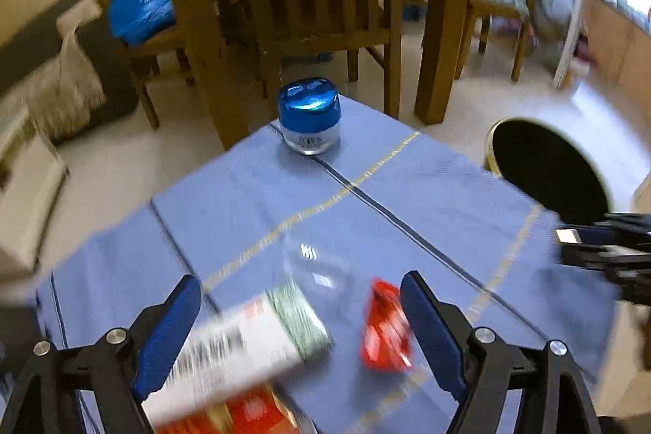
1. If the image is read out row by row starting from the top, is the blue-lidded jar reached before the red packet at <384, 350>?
yes
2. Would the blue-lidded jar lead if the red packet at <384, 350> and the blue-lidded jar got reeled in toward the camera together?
no
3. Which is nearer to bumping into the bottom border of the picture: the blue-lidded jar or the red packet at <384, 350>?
the red packet
